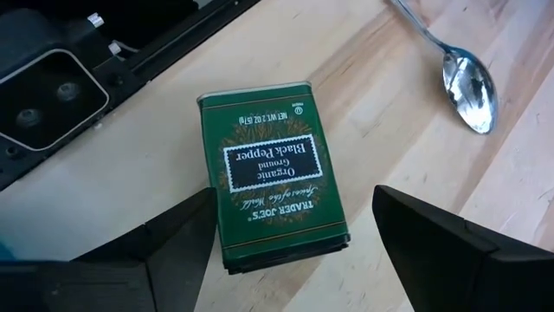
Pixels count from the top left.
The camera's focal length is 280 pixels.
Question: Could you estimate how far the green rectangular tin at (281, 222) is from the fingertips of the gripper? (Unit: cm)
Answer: 1.9

